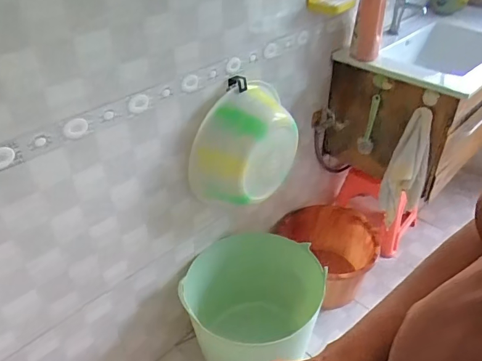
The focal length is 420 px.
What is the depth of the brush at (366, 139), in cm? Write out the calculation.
Opposite edges: (374, 94), (364, 154)
Actual size across the line of sight: about 18.5 cm
Size in the image = sqrt((374 - 364)^2 + (154 - 94)^2) = 61 px
Distance from the camera = focal length * actual size / size in the image = 420 * 18.5 / 61 = 127.4 cm
